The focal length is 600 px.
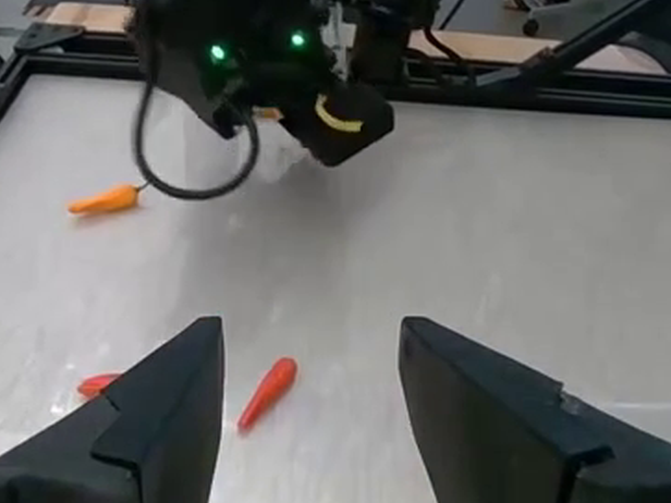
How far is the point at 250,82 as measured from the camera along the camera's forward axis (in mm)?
394

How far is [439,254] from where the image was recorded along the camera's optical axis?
0.477m

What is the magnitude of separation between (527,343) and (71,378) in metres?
0.303

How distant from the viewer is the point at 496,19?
271.5 centimetres

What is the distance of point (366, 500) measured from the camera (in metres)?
0.332

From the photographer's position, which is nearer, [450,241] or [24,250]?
[24,250]

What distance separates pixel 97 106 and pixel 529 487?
575mm

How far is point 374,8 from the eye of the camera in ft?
1.887

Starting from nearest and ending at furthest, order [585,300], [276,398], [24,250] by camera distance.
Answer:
[276,398] < [24,250] < [585,300]

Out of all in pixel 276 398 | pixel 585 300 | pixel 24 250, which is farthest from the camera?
pixel 585 300

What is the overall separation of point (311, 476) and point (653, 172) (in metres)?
0.451

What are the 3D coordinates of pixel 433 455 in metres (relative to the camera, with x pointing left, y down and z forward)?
(-0.016, 0.033, 0.100)

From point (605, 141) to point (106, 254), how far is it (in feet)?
1.604

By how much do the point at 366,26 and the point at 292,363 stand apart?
0.363 metres

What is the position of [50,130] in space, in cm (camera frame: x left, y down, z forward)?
(26.3, -11.2, 52.4)

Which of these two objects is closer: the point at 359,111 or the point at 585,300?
the point at 359,111

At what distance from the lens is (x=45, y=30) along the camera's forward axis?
62.5 cm

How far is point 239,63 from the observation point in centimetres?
36.6

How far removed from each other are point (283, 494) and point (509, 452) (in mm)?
278

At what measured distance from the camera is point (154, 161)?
20.09 inches

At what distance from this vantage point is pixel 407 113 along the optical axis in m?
0.617

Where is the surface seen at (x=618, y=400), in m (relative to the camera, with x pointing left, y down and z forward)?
(-0.179, 0.095, 0.405)

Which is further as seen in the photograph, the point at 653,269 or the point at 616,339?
the point at 653,269
